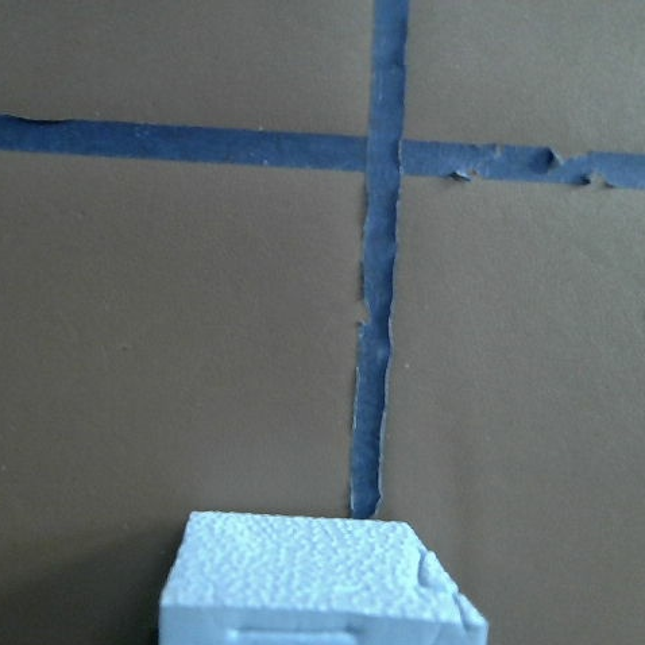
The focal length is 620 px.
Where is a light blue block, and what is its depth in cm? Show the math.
Position in the image: (255, 580)
Edge pixels: (167, 580), (451, 580)
Apparent size = 451 - 167 = 284 px
True size ≈ 5.9 cm
Distance = focal length * true size / apparent size = 620 * 5.9 / 284 = 12.9 cm
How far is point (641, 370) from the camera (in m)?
0.18
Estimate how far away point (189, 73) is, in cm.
17.2
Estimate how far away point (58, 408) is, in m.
0.17
